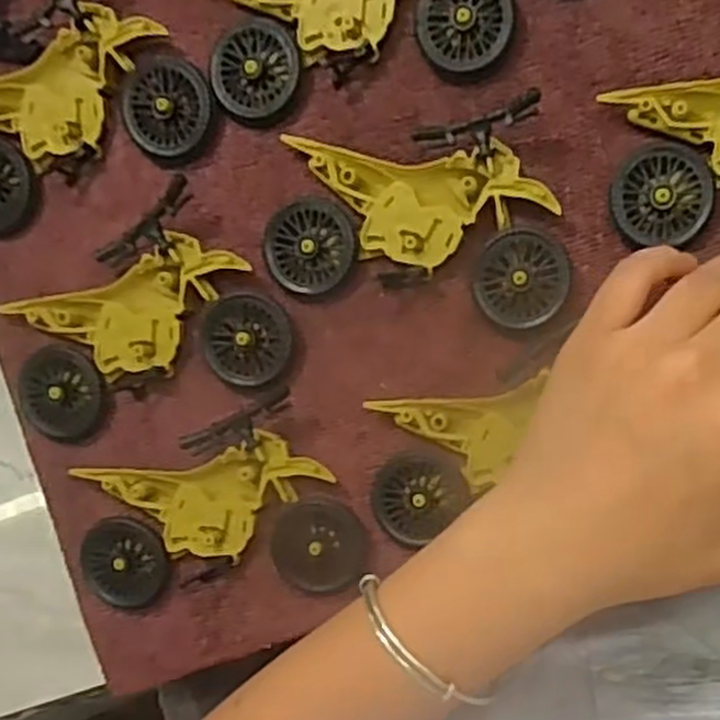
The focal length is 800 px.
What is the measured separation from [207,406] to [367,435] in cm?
6.8

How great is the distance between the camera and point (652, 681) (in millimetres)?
307

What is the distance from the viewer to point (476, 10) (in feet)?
1.036

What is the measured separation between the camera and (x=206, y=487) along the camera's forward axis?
33.1 cm

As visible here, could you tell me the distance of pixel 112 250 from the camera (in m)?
0.345

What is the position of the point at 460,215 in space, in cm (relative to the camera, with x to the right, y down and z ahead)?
(4.0, -5.3, 31.3)

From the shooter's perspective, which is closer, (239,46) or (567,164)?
(567,164)

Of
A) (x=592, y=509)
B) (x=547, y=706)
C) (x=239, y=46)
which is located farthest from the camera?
(x=239, y=46)

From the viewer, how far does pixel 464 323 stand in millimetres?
316

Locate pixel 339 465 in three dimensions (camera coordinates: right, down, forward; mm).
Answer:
(-7, 44, 326)

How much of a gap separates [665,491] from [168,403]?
210 millimetres

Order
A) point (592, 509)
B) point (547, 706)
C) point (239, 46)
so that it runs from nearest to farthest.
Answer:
point (592, 509) → point (547, 706) → point (239, 46)

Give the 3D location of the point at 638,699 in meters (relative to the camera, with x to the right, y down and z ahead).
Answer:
(0.110, 0.135, 0.292)

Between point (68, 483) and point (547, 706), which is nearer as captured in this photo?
point (547, 706)

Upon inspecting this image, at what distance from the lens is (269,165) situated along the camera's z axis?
344mm

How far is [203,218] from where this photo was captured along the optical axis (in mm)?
348

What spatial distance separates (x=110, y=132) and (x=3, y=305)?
83 mm

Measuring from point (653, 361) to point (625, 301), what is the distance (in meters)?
0.030

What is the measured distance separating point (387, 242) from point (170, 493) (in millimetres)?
134

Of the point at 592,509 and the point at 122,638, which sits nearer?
the point at 592,509

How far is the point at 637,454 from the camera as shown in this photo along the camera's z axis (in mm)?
224

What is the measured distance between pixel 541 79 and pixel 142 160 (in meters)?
0.162

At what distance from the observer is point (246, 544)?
1.074 feet
